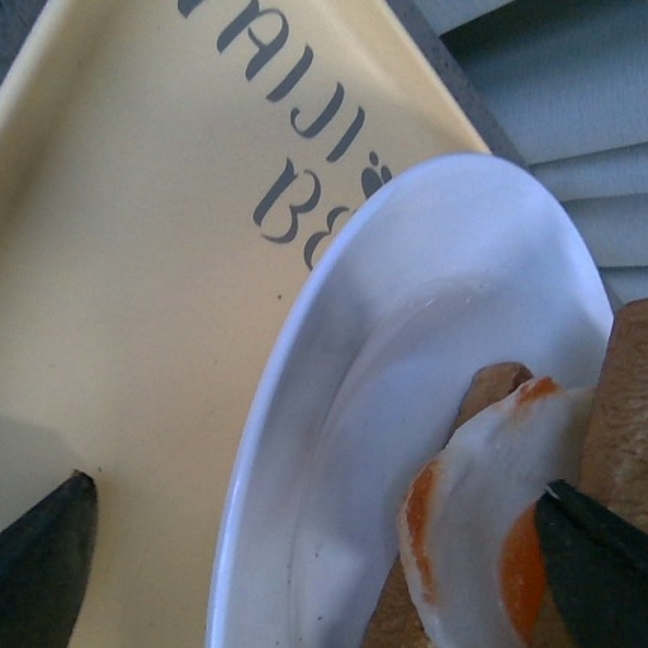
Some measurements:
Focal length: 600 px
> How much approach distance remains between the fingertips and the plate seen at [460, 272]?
7.7 centimetres.
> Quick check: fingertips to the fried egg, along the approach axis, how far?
1.9 centimetres.
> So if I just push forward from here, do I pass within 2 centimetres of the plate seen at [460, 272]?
Nope.
